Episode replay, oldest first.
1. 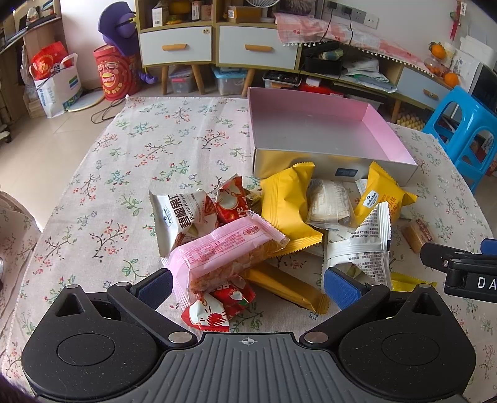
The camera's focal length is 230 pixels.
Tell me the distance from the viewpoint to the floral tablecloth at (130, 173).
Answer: Somewhere near 11.6 inches.
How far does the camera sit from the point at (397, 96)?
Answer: 36.5 inches, roughly.
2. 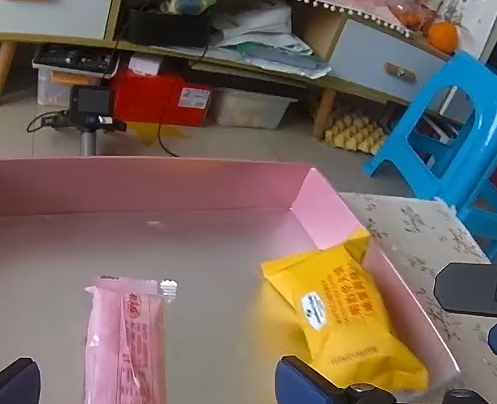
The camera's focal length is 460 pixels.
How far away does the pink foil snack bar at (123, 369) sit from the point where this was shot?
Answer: Somewhere near 7.1 inches.
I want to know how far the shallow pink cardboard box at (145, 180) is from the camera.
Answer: Estimated at 11.5 inches.
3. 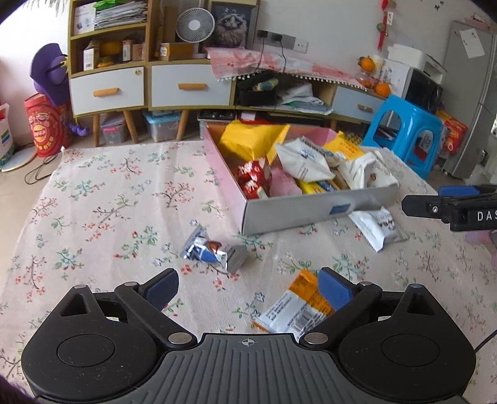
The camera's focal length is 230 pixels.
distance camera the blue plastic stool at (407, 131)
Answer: It's 34.4 inches away.
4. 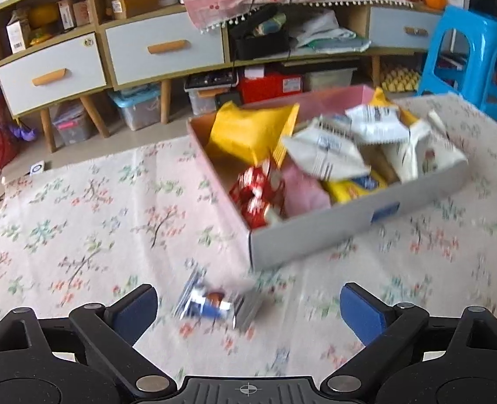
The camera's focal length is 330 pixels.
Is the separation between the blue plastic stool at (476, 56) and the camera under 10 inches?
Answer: No.
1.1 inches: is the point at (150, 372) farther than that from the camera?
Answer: Yes.
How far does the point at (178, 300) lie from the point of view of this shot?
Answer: It's roughly 9.5 inches from the lens.
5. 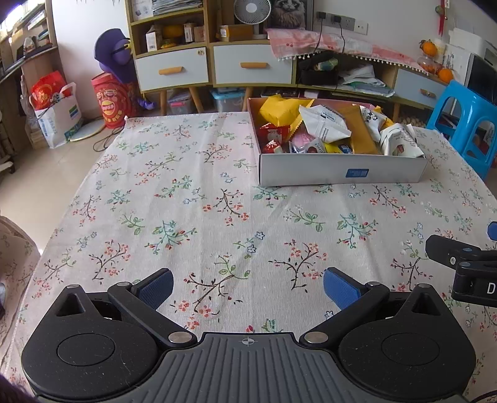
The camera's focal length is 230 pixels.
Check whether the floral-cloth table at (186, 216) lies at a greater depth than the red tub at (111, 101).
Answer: No.
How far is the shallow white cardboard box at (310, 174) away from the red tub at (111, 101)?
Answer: The distance is about 50.7 inches.
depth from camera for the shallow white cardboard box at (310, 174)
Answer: It's about 10.4 inches away.
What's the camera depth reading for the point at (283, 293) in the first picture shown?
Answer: Depth: 7.6 inches.
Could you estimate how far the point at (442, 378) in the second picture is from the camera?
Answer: I'd say 9.0 inches.
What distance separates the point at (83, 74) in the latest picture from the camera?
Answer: Depth: 41.1 inches.
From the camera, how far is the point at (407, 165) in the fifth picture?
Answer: I'd say 10.2 inches.
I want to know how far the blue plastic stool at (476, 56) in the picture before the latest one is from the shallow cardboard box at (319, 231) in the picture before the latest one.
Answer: roughly 41.0 inches
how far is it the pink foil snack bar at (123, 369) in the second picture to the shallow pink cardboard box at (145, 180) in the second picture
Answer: Somewhere around 5.6 inches.
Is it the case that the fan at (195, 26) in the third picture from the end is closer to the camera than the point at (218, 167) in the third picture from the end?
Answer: No.
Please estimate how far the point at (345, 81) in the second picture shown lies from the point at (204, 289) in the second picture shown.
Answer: Somewhere around 39.7 inches.
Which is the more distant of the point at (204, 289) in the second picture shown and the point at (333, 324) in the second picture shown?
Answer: That's the point at (204, 289) in the second picture shown.
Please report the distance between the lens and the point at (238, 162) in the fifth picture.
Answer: Roughly 12.6 inches.
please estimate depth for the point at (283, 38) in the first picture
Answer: Roughly 31.3 inches from the viewpoint.
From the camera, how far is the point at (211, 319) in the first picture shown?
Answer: Maybe 6.7 inches.
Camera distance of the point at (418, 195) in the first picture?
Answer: The point at (418, 195) in the first picture sits about 12.0 inches away.
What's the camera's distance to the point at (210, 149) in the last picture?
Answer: It's 13.5 inches away.
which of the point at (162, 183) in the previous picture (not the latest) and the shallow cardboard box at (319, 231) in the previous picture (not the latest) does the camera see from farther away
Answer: The point at (162, 183) in the previous picture (not the latest) is further away.
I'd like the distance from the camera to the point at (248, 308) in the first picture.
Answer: Its depth is about 7.8 inches.
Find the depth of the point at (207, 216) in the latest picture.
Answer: Somewhere near 9.9 inches.
